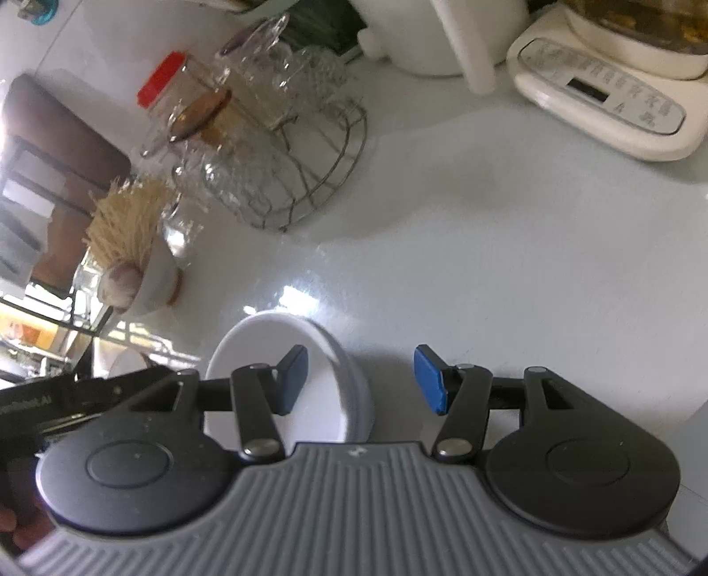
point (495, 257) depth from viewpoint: 19.6 centimetres
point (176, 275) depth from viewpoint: 35.8 centimetres
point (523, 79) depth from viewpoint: 18.6 centimetres
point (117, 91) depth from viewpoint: 33.8 centimetres
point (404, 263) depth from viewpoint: 22.7 centimetres
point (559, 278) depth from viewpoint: 17.1 centimetres
